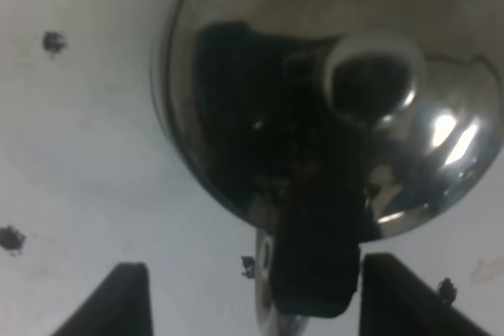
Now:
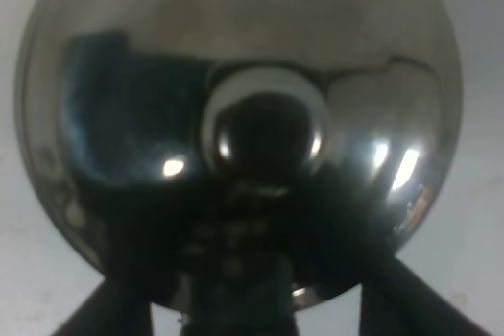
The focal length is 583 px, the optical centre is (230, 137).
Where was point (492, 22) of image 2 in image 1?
out of view
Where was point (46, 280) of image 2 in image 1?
[124, 234]
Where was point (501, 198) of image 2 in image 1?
out of view
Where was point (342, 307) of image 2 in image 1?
hidden
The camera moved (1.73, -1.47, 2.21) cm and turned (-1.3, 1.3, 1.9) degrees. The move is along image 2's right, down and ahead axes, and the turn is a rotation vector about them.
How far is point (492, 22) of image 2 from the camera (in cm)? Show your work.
In image 1: out of view, so can't triangulate
Depth by eye: about 18.8 cm
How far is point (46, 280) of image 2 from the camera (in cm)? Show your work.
In image 1: (124, 234)
Lens distortion: small
With the camera's turn undone = (124, 234) rotated by (1.3, -1.3, -1.9) degrees = (114, 225)
Shift in x = 114 - 46 = 68 px
Pixels from centre = 114 - 230 = -116 px
Depth = (focal length * move right - pixels from centre * move ahead) / shift = (583 * 1.73 - (-116) * 2.21) / 68 = (1008.59 - (-256.36)) / 68 = 1264.95 / 68 = 18.6 cm
